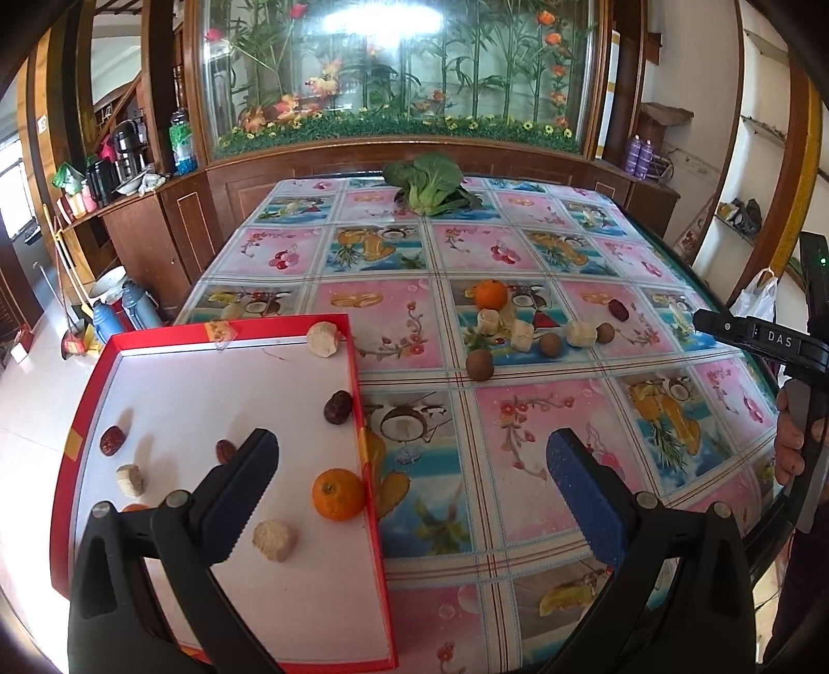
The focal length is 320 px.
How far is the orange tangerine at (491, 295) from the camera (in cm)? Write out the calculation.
Real size ~ 3.6 cm
Endpoints: (473, 294), (509, 296)
Size in the image = sqrt((509 - 473)**2 + (296 - 294)**2) = 36 px
Distance from the camera = focal length * real size / size in the image = 320 * 3.6 / 36 = 32.0 cm
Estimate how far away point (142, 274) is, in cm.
114.6
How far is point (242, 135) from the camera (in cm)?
101.6
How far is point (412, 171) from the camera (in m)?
0.438
